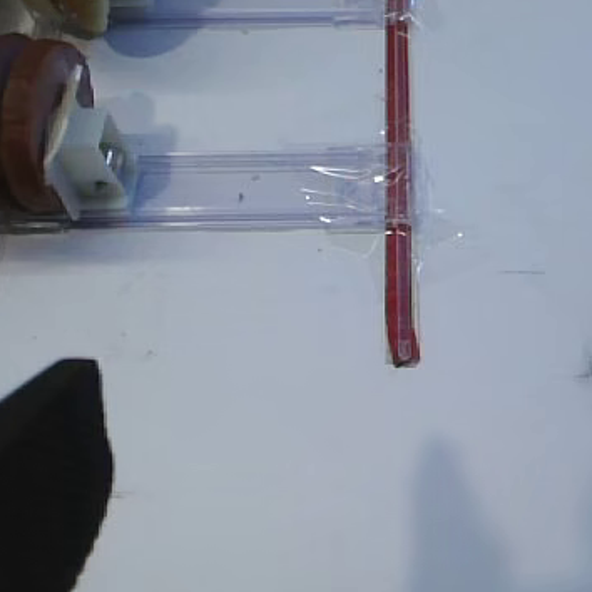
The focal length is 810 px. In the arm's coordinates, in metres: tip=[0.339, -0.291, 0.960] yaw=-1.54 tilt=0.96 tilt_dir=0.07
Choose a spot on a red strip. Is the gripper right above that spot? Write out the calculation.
Red strip: pixel (395, 74)
Spot straight below the gripper: (415, 591)
Offset right in the image ≈ -0.005 m
Offset up in the image ≈ 0.214 m
Image right, in the arm's axes = (cos(yaw), sin(yaw)) = (cos(-1.54), sin(-1.54)) = (0.031, -1.000)
Image up, in the arm's axes = (-sin(yaw), cos(yaw)) = (1.000, 0.031)
Move = offset right * image right + offset up * image up = -0.005 * (0.031, -1.000) + 0.214 * (1.000, 0.031) = (0.214, 0.012) m
New position = tip + move = (0.339, -0.291) + (0.214, 0.012) = (0.553, -0.279) m
Length of the move = sqrt(0.214^2 + 0.012^2) = 0.214 m
Lined up (within 0.02 m)? 0.214 >= 0.02, so no
